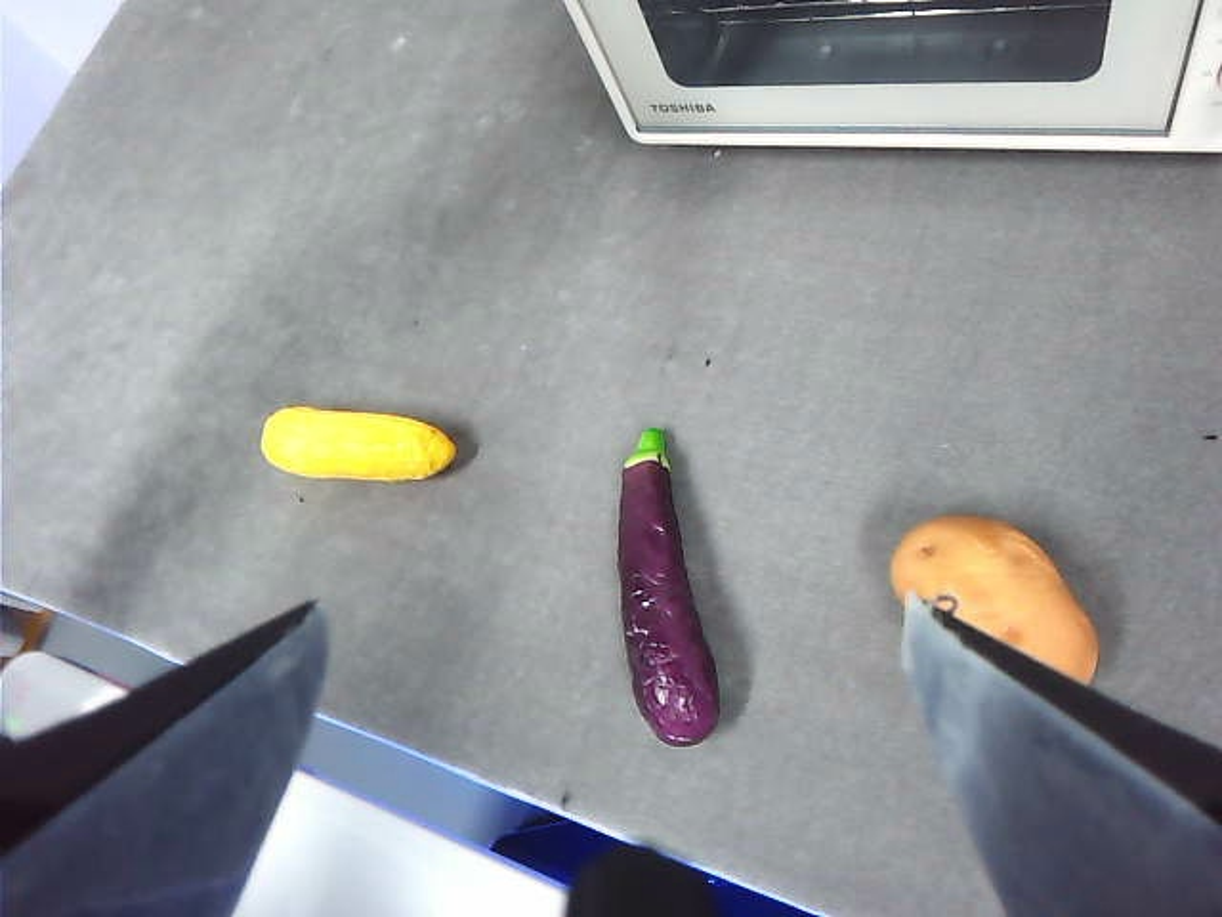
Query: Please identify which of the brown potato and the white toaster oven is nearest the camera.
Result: brown potato
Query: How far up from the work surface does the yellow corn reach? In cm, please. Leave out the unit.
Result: 4.4
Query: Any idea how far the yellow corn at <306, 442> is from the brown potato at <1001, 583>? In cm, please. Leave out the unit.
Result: 38.8
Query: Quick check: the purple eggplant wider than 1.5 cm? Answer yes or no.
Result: yes
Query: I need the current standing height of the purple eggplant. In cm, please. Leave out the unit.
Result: 4.1
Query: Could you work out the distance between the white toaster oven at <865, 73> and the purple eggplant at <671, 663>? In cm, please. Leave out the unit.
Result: 31.4
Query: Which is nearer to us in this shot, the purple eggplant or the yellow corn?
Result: purple eggplant
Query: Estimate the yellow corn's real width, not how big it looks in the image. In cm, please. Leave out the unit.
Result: 3.9
